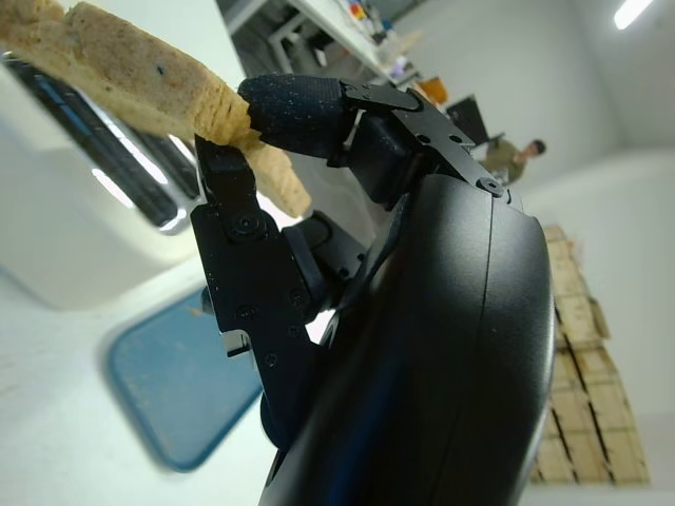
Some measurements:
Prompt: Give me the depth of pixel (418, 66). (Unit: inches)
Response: 171.9 inches

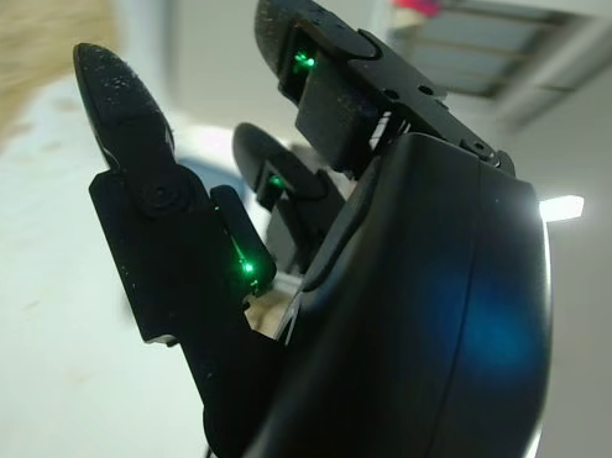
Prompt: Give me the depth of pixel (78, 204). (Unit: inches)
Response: 9.3 inches

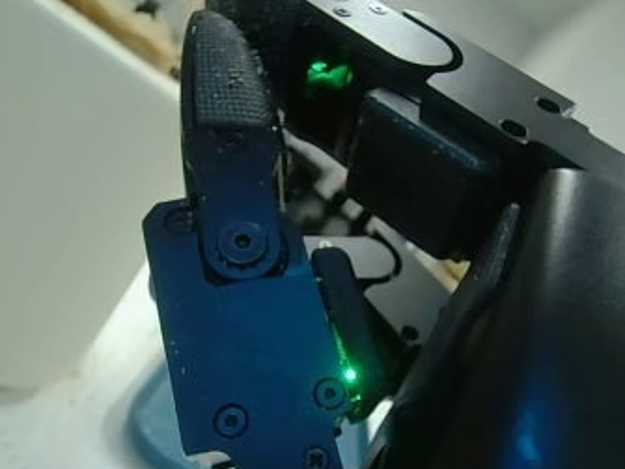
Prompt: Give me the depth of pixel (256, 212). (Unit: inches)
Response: 3.4 inches

